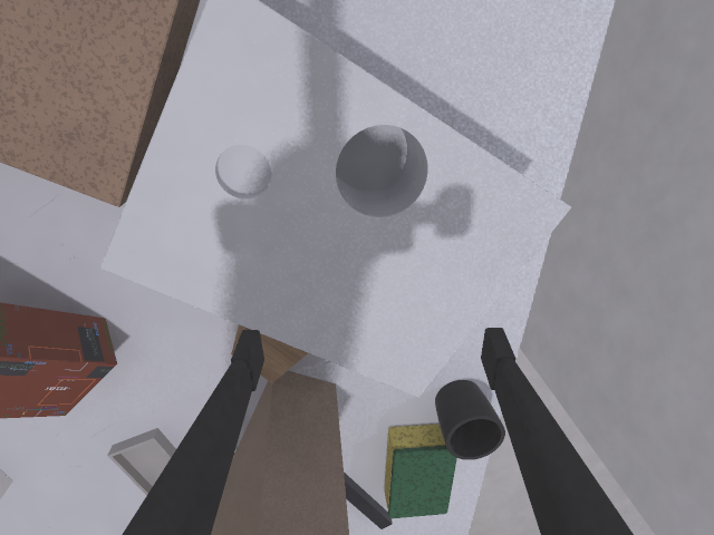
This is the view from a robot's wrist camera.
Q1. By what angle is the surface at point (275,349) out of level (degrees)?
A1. About 0°.

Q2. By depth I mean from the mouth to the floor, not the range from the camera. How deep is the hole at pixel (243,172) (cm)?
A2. About 0.7 centimetres.

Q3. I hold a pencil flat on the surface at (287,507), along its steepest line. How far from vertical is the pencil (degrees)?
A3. About 0°.

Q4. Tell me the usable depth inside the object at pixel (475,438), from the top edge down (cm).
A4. About 4.0 centimetres.

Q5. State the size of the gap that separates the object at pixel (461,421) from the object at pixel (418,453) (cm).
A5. About 0.6 centimetres.

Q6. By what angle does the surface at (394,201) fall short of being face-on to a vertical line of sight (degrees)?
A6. About 90°.

